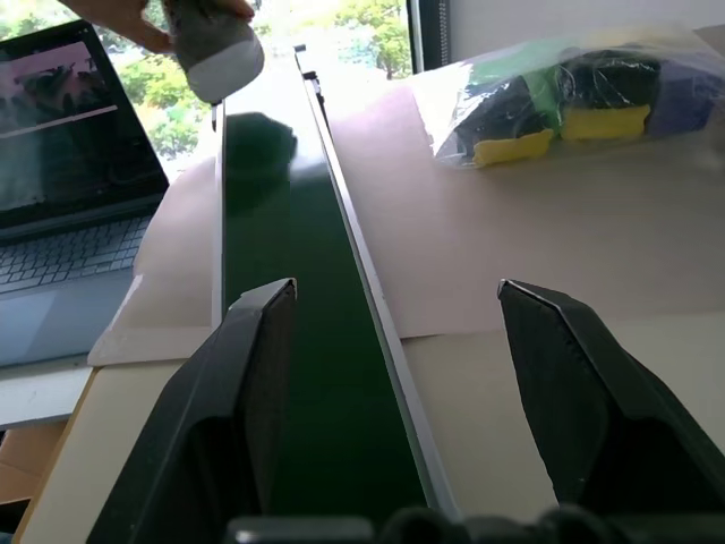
- Distance (the surface at column 437, row 33, the surface at column 133, row 214): 53.9 centimeters
- farther one between the surface at column 330, row 235 and the surface at column 133, row 214: The surface at column 133, row 214
- depth reading for the surface at column 340, row 129: 49.8 centimeters
- nearer of the surface at column 131, row 27 and the surface at column 437, row 33: The surface at column 131, row 27
